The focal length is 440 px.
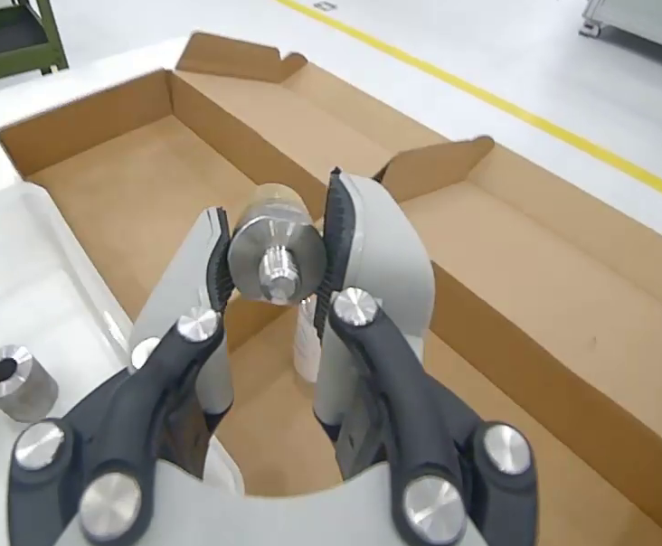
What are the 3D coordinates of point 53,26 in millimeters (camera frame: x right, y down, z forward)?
(-664, -581, 888)

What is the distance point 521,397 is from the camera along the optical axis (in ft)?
1.16

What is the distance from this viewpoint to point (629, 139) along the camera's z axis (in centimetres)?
168.3

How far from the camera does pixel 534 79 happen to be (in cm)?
190.2

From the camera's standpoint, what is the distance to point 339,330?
0.09 m

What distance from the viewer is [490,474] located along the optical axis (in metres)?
0.07

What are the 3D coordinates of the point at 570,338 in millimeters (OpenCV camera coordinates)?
(174, 48, 337)

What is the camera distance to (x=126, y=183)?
0.46 metres

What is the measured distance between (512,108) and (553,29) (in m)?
1.01

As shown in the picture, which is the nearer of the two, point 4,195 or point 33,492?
point 33,492

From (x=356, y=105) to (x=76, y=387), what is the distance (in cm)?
48.3

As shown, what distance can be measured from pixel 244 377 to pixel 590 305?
0.29 metres

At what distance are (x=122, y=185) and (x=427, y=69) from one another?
5.765 ft

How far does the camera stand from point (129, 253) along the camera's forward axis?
1.332ft

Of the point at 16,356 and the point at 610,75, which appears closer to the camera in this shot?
the point at 16,356

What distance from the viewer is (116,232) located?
0.42 m

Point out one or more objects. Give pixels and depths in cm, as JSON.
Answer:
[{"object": "smaller shiny bushing", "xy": [17, 382], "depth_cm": 28.1}]

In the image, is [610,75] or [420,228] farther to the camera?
[610,75]
